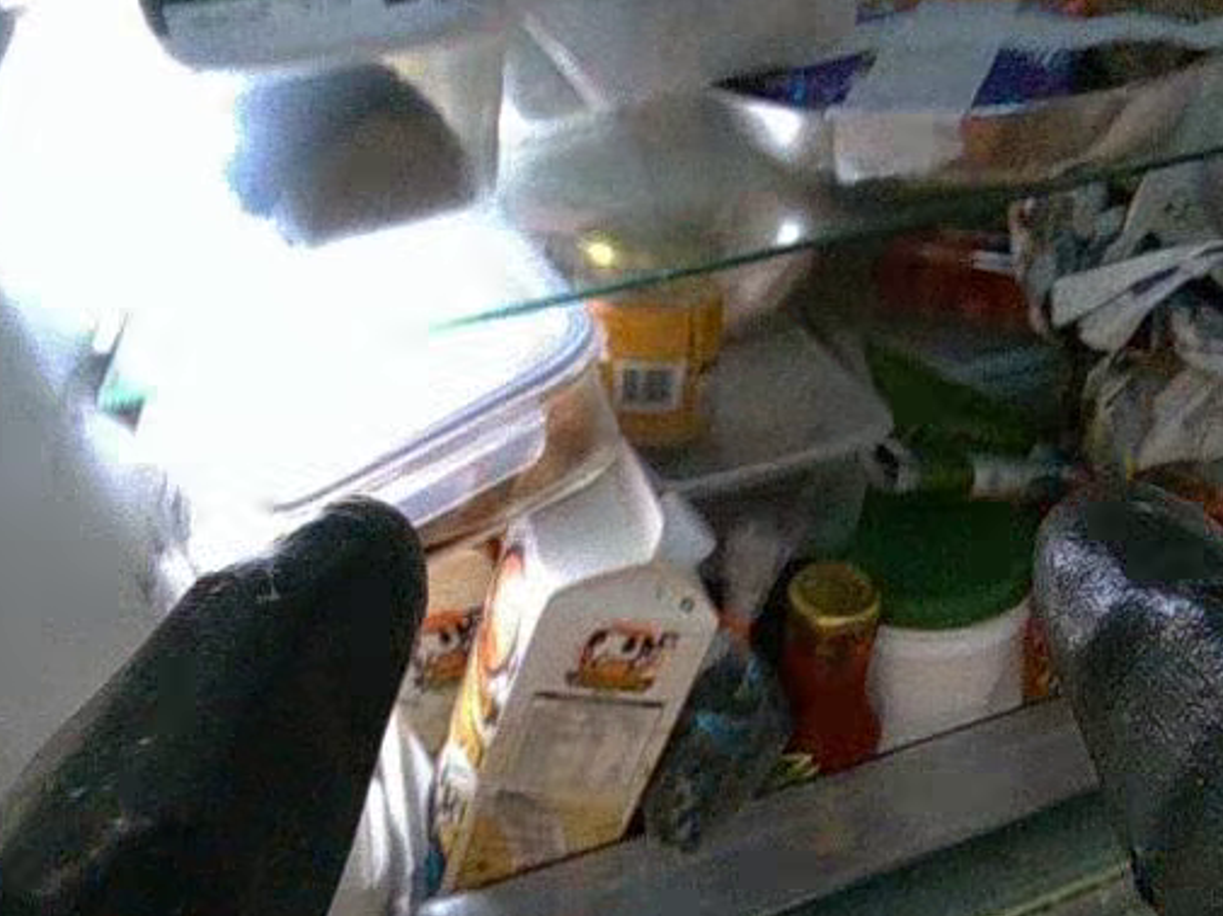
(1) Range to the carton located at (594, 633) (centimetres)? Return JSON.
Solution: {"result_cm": 35.2}
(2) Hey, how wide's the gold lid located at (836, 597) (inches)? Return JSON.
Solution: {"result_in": 1.4}
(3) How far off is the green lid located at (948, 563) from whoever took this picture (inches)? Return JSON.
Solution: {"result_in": 17.0}
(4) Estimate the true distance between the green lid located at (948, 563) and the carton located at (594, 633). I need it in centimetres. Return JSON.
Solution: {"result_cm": 17.0}
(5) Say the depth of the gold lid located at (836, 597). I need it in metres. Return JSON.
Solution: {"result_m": 0.406}
